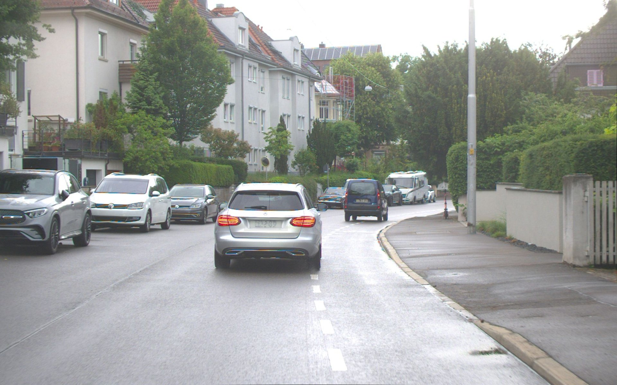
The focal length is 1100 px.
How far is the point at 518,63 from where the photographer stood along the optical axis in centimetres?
5403

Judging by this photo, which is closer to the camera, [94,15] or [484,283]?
[484,283]

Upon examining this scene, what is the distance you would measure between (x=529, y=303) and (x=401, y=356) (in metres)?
4.24

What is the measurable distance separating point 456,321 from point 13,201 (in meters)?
11.7

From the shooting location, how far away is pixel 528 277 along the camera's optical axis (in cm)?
1572

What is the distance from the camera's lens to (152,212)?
1218 inches

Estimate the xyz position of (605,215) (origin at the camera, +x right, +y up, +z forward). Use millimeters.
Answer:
(4655, -414, 17125)

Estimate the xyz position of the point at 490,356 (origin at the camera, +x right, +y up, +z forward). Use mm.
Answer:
(1497, -1366, 8974)

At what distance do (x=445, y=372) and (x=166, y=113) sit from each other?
156 ft

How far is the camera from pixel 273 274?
1681 centimetres

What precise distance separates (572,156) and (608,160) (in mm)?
1282

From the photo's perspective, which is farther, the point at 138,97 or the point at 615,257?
the point at 138,97

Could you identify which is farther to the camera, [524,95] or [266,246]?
[524,95]

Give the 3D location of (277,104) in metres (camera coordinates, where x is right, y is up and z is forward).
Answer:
(-2.08, 6.10, 79.88)

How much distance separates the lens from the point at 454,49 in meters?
53.0

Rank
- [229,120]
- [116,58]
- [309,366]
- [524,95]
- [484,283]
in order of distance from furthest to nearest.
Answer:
[229,120], [116,58], [524,95], [484,283], [309,366]

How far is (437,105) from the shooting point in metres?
51.7

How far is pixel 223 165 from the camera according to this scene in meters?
57.9

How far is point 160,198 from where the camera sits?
31.8 metres

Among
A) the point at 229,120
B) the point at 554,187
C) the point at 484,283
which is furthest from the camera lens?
the point at 229,120

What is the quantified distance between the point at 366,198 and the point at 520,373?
1512 inches

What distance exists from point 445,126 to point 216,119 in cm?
1278

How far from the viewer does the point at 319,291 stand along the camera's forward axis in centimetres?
1450
